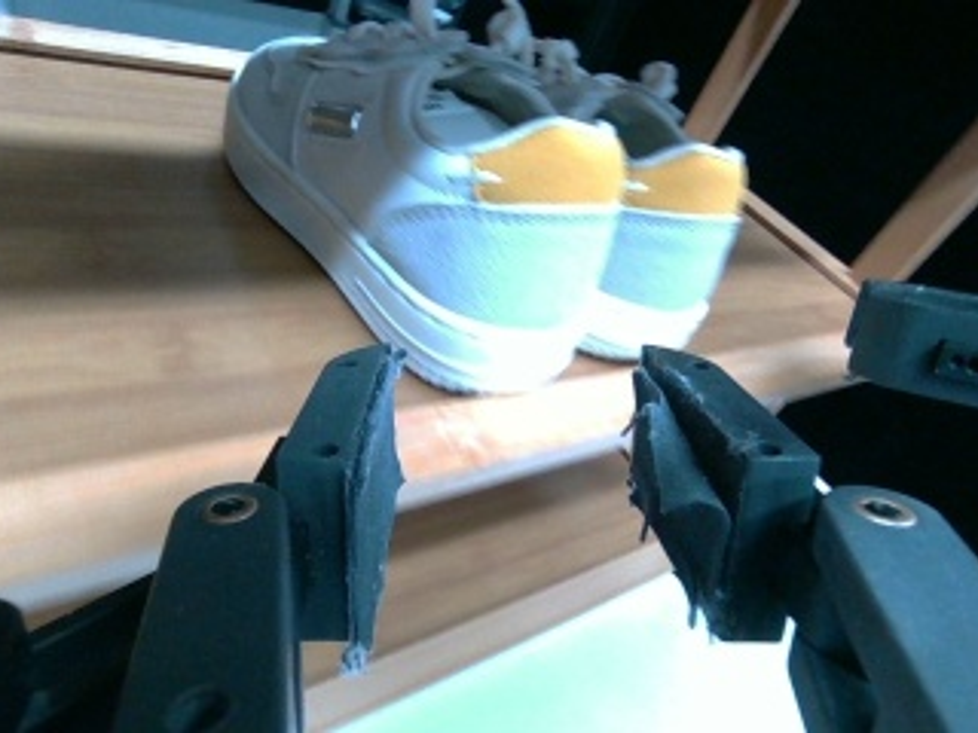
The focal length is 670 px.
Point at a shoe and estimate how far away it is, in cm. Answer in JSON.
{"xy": [441, 190], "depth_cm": 15.2}
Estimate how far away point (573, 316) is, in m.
0.178
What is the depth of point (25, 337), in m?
0.145
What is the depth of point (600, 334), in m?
0.202
